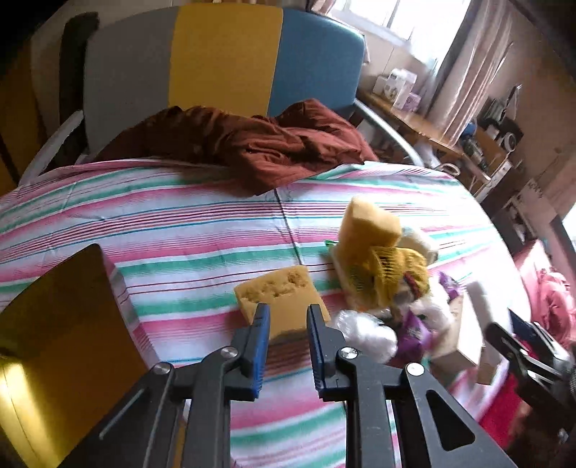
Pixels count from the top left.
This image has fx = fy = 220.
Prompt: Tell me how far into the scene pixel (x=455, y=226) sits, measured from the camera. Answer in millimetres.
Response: ~403 millimetres

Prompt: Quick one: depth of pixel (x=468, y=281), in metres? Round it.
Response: ~0.32 metres

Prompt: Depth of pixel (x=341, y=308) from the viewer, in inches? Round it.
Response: ~9 inches

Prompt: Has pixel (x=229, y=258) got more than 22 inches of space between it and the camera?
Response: No

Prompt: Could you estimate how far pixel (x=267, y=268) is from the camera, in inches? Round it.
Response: ~9 inches

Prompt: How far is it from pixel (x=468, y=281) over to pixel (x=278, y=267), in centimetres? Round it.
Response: ~37 centimetres

